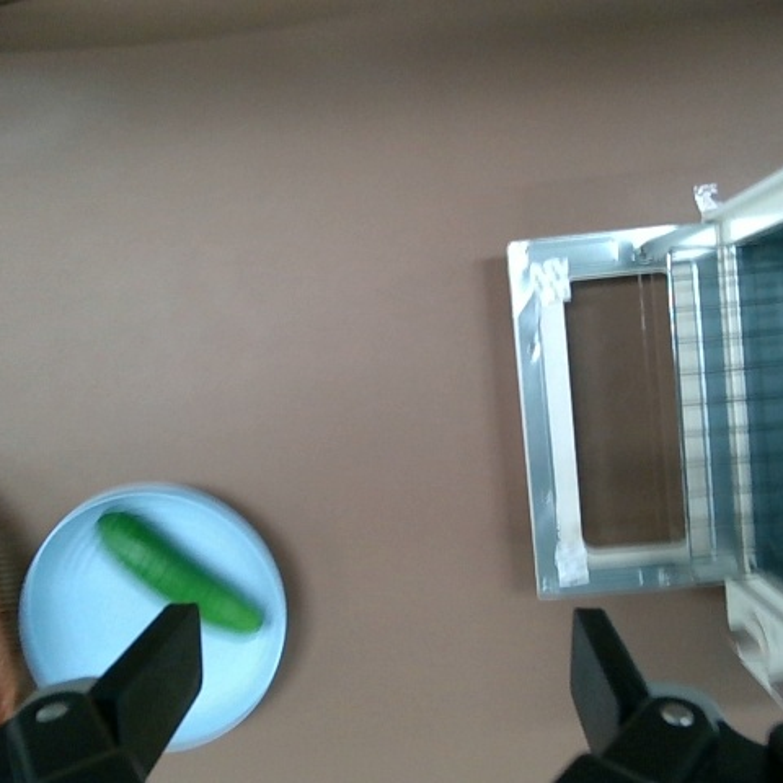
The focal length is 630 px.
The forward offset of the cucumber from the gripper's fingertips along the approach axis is 344 mm.
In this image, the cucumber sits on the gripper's left.
